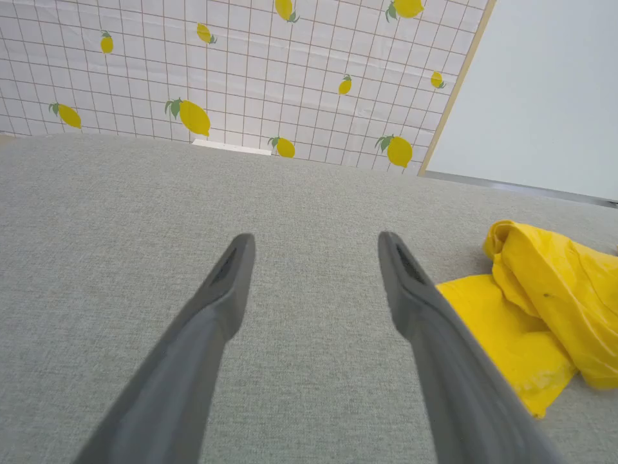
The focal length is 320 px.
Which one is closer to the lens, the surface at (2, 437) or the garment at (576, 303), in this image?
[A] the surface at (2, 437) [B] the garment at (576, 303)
A
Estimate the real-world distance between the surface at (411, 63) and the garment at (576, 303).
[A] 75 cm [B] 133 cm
A
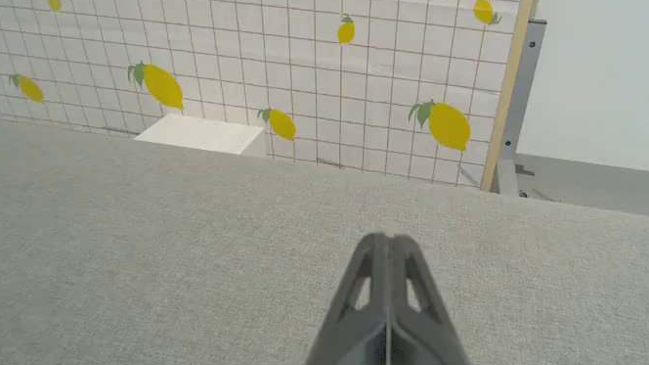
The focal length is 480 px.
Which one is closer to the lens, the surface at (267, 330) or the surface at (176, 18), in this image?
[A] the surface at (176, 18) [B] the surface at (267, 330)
B
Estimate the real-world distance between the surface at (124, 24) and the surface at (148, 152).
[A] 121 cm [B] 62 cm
B
